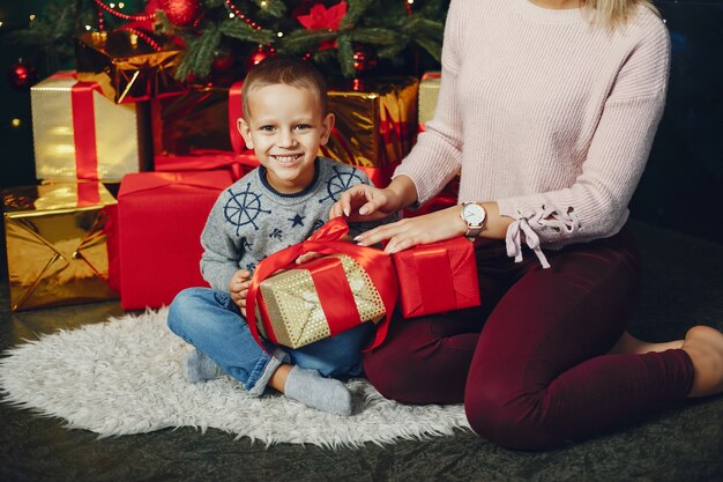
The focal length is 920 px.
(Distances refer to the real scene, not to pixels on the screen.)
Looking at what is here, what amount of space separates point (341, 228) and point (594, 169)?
50cm

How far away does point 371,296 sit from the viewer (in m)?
1.75

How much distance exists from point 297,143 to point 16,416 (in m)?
0.79

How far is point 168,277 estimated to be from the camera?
7.77 feet

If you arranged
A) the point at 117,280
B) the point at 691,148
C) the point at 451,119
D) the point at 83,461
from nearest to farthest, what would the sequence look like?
the point at 83,461 < the point at 451,119 < the point at 117,280 < the point at 691,148

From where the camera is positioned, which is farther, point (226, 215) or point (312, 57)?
point (312, 57)

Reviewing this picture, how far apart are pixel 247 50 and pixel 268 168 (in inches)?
31.4

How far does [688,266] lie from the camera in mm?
2742

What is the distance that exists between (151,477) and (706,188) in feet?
6.67

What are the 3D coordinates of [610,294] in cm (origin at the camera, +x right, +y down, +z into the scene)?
(48, 10, 177)

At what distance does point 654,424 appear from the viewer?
180 cm

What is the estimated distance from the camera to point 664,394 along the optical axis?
1733mm

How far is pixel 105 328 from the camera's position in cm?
224

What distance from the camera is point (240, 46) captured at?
260 cm

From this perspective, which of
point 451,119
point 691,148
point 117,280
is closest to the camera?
point 451,119

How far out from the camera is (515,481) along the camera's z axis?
5.28ft

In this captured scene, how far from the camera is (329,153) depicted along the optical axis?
2.46 metres

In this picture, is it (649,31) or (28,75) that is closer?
(649,31)

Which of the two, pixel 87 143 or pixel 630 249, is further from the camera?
pixel 87 143

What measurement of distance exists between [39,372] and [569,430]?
114cm

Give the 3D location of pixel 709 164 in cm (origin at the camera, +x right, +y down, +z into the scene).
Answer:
(109, -24, 288)

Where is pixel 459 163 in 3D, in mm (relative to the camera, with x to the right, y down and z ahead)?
(218, -173, 2062)

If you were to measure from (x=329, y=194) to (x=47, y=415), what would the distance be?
2.39 ft
